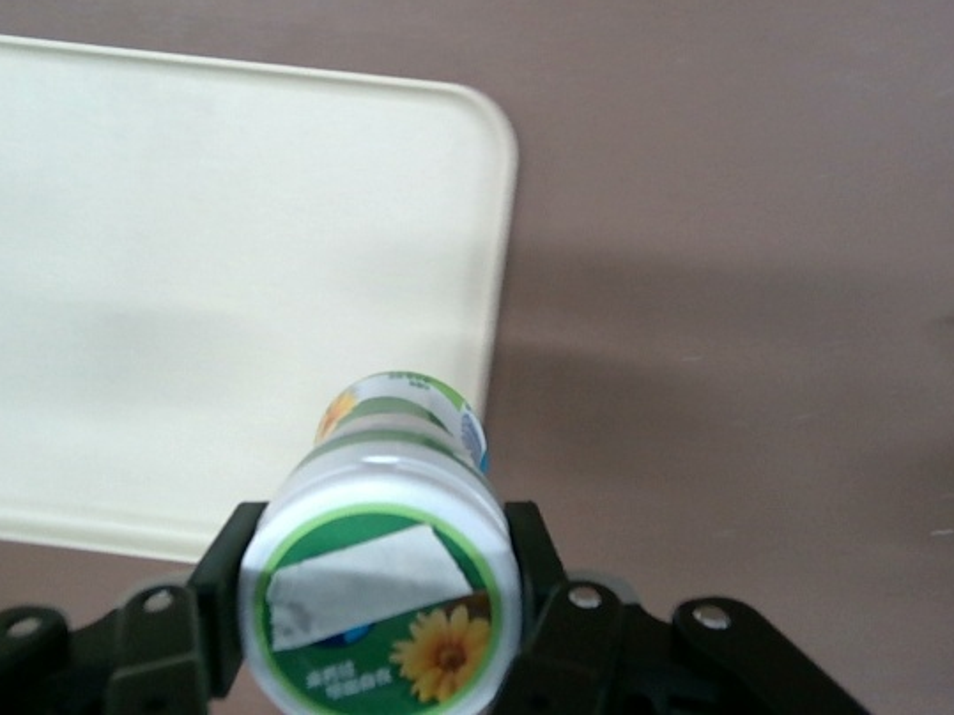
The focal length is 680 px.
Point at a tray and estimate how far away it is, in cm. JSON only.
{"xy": [124, 308], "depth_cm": 35.5}
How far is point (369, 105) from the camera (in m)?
0.326
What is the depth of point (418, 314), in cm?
35.0
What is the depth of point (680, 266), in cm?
34.1
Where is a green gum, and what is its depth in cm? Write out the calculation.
Pixel: (383, 574)
Opposite edges: (250, 543), (512, 543)
Size in the image = 512 − 250 = 262 px
Physical size ≈ 4.8 cm
Depth = focal length × physical size / size in the image = 680 × 4.8 / 262 = 12.5 cm
